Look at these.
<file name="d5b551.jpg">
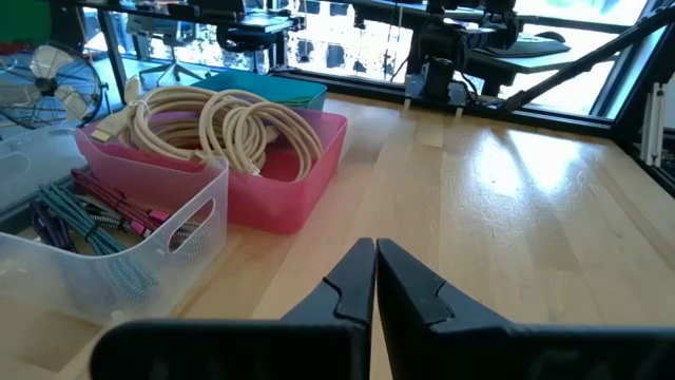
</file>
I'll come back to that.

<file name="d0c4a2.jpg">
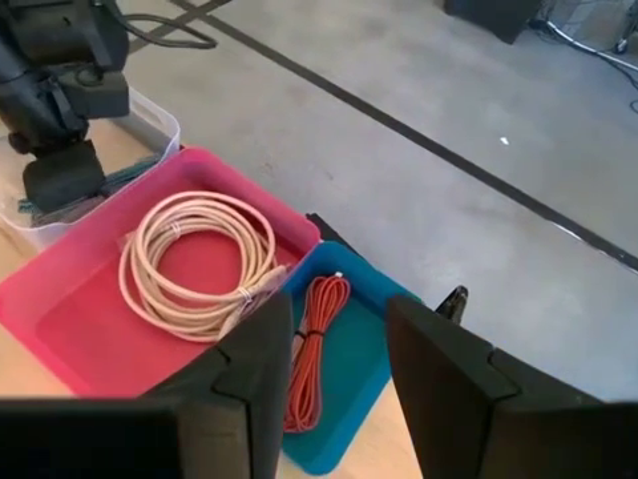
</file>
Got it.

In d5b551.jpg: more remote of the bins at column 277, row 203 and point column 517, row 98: point column 517, row 98
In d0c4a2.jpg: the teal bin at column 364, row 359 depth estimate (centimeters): 44
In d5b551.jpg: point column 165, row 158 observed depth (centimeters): 33
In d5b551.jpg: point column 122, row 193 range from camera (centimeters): 33
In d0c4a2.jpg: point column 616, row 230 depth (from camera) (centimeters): 181
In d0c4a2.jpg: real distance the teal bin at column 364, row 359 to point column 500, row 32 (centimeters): 257
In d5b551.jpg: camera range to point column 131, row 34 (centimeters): 320
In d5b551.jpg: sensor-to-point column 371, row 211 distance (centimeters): 39
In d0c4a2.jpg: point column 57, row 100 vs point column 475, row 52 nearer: point column 57, row 100
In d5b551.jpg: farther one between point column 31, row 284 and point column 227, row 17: point column 227, row 17
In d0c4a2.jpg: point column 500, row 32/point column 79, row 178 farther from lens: point column 500, row 32
